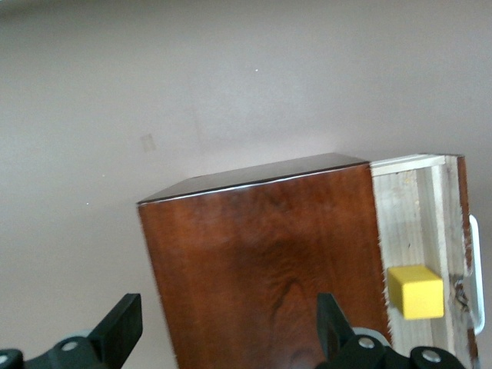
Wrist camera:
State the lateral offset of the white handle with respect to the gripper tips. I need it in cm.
right: 26.9

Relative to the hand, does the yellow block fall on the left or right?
right

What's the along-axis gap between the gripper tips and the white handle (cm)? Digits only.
16.5

